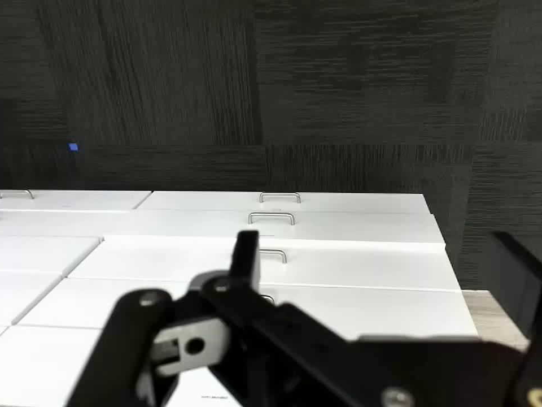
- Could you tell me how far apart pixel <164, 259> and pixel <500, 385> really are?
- approximately 874 mm
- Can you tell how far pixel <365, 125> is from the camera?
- approximately 1143 mm
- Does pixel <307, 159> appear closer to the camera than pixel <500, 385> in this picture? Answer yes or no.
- no
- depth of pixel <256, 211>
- approximately 1078 mm
